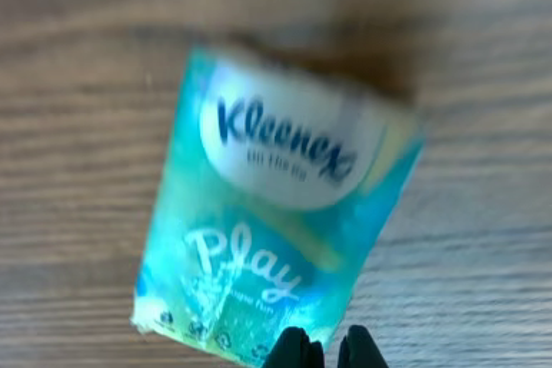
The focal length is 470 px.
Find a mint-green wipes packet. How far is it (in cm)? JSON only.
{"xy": [293, 151], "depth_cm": 9.5}
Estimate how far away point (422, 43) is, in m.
0.11
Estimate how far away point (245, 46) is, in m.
0.12
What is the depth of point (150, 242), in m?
0.11
